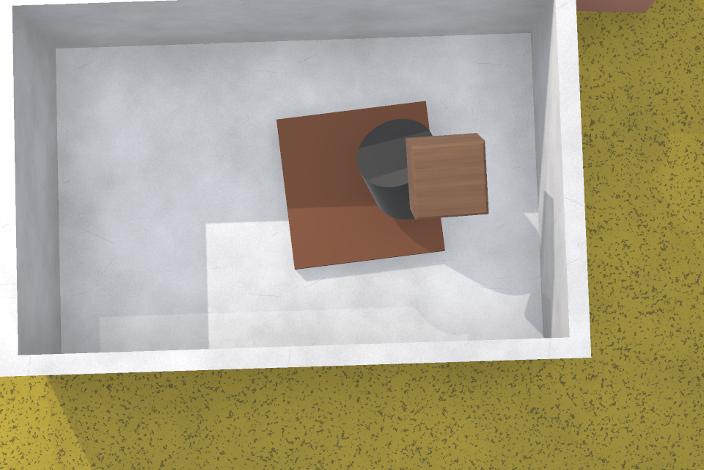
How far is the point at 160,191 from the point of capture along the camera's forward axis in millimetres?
929

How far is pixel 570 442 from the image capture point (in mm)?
920

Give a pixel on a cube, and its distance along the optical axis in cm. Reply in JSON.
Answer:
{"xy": [447, 175], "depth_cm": 82.9}

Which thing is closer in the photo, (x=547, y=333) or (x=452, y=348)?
(x=452, y=348)

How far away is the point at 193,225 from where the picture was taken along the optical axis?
0.928m

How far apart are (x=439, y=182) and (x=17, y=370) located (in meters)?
0.237

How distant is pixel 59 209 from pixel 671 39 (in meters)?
0.372

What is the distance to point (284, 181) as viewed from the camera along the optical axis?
0.922 metres

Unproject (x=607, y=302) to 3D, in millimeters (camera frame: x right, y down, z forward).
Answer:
(149, 39, 926)

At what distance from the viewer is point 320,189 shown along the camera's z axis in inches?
36.28

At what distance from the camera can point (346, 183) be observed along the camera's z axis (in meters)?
0.922

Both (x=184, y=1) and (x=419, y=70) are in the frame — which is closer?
(x=184, y=1)

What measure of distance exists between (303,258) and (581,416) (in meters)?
0.185

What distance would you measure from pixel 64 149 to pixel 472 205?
254 millimetres

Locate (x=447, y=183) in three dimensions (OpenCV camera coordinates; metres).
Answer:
(0.050, -0.027, 0.830)

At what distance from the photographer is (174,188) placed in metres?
0.929

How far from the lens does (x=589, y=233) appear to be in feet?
3.048
